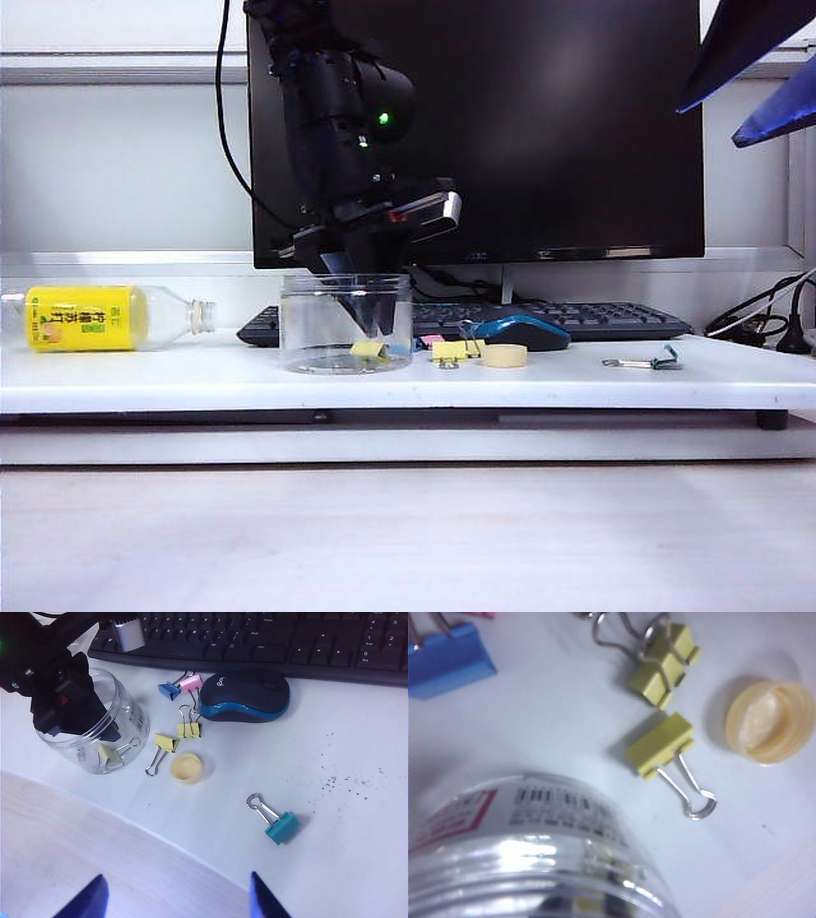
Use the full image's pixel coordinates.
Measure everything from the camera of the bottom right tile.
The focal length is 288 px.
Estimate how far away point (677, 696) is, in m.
0.113
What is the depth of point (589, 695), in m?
0.106
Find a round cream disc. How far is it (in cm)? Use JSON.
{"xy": [771, 722], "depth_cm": 12.0}
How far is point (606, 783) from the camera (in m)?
0.117
